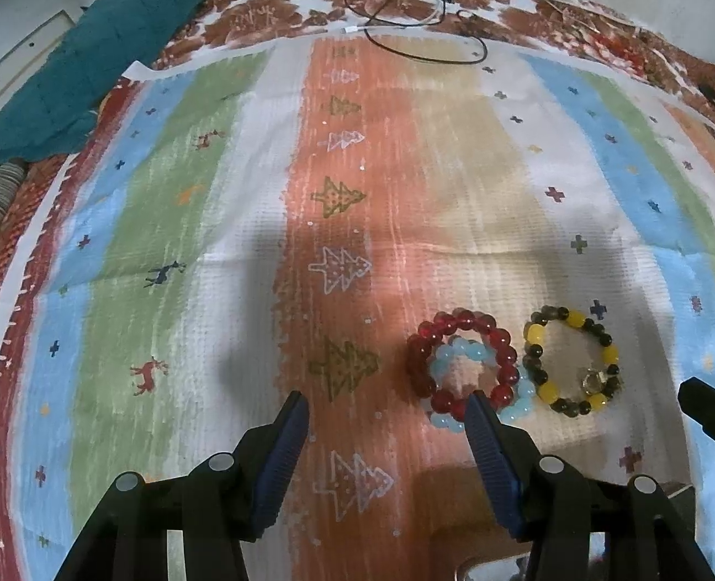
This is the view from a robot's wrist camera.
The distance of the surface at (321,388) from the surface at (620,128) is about 48.5cm.
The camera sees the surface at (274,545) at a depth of 14.2cm.
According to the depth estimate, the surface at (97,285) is 23.4cm from the camera.
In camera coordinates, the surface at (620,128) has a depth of 31.9cm.
